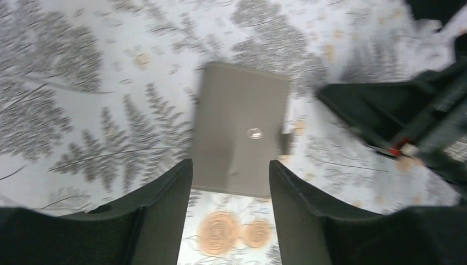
Estimate the distance between the camera and the grey card holder located at 239,121. Report lengths in mm. Answer in JSON.
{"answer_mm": 218}
Which way is the grey card holder located at 239,121 from the fingertips, left or right, and how far (mm)? Answer in JSON. Count right as positive.
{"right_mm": 6}
